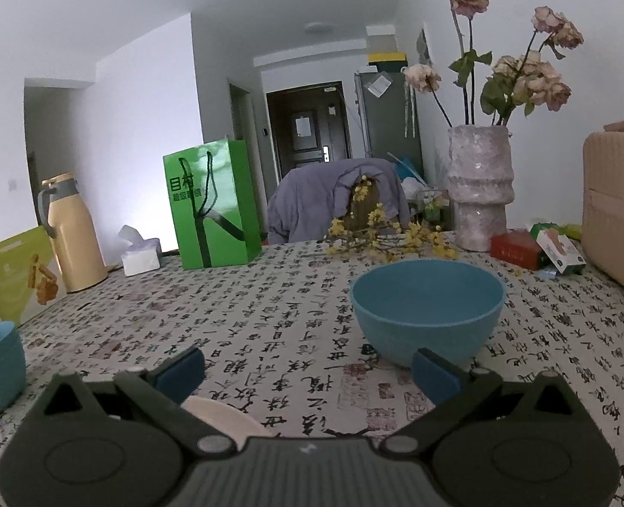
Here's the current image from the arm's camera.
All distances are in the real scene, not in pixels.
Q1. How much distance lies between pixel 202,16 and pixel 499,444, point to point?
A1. Approximately 381.1 centimetres.

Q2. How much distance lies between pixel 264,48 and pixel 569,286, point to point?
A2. Approximately 486.1 centimetres.

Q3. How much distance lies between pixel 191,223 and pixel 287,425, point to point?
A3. Approximately 56.5 centimetres.

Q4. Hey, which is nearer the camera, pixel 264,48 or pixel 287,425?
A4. Pretty sure it's pixel 287,425.

